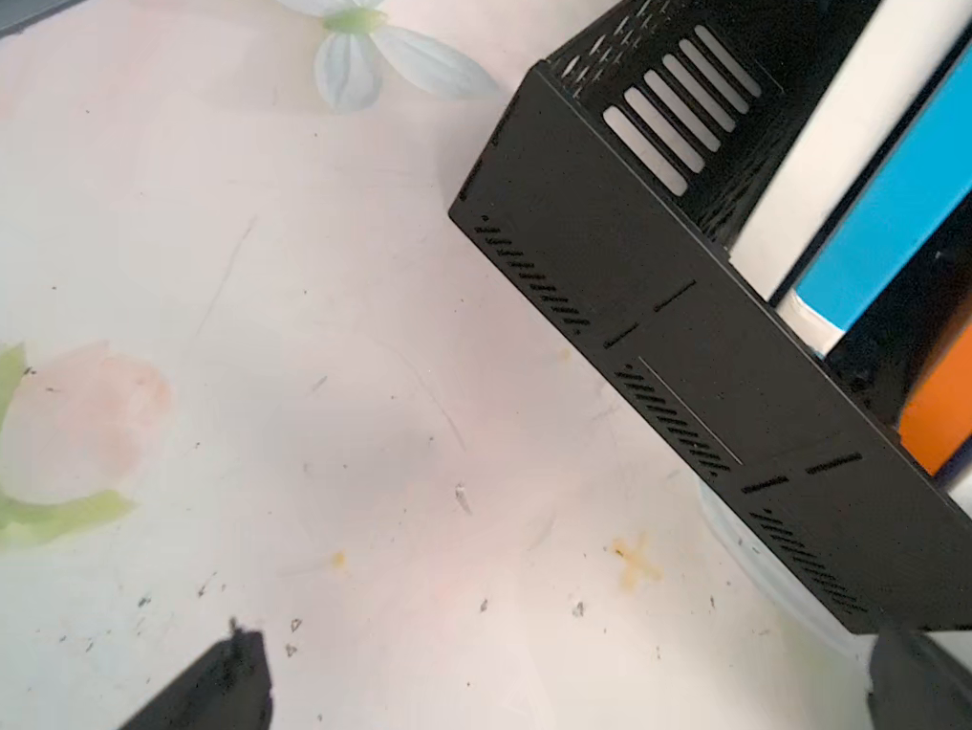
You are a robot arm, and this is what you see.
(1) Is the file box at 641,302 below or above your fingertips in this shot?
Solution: above
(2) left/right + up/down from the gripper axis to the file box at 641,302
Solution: 2.8 cm right; 3.0 cm down
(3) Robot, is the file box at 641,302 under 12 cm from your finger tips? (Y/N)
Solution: N
